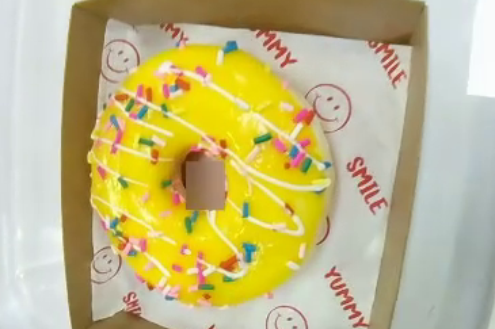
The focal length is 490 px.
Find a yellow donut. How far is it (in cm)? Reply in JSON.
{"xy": [212, 99], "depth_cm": 14.6}
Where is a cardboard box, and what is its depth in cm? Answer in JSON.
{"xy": [278, 7], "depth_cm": 14.8}
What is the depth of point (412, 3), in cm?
12.8
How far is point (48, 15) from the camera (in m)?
0.21
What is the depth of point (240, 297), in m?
0.17
